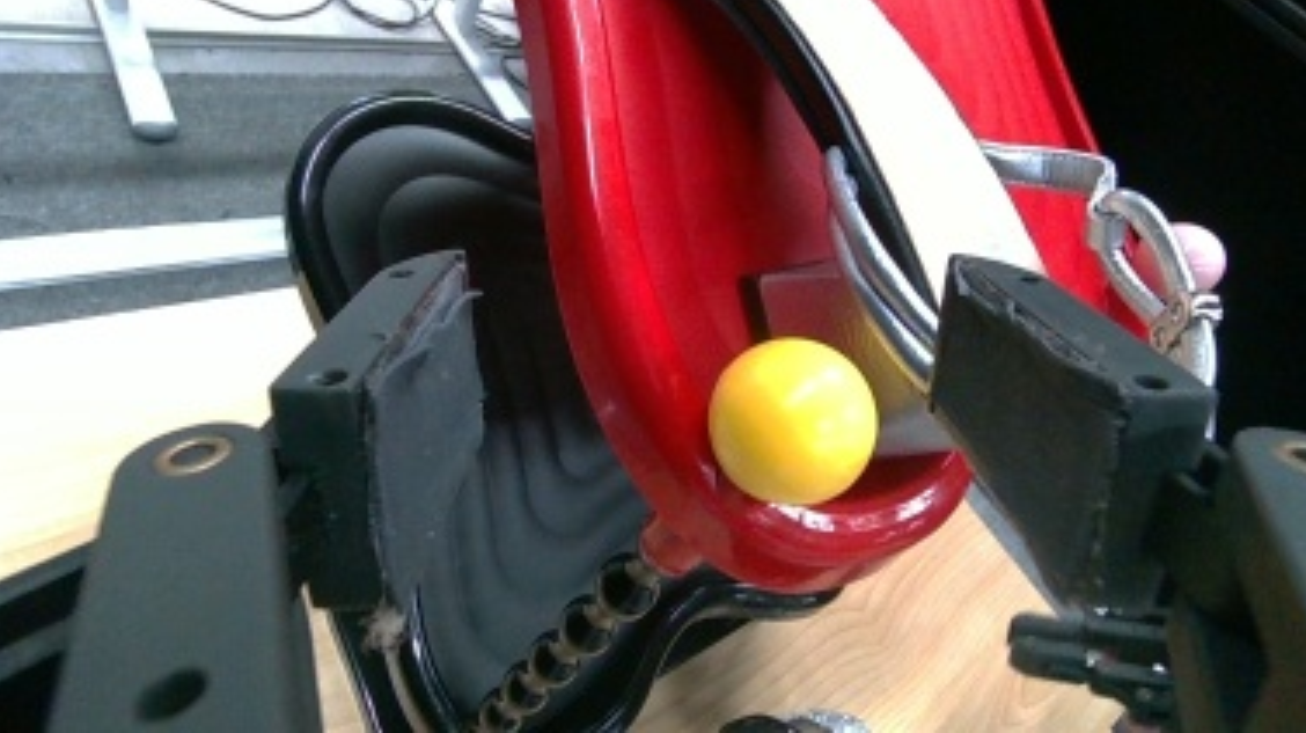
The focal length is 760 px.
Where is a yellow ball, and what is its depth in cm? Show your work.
Location: (797, 418)
Endpoints: (710, 420), (877, 420)
Size in pixels = 877 - 710 = 167 px
Real size: about 3.0 cm
Depth = focal length * real size / size in pixels = 760 * 3.0 / 167 = 13.7 cm
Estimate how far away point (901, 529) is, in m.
0.170
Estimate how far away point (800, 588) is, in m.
0.168
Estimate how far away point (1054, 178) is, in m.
0.182
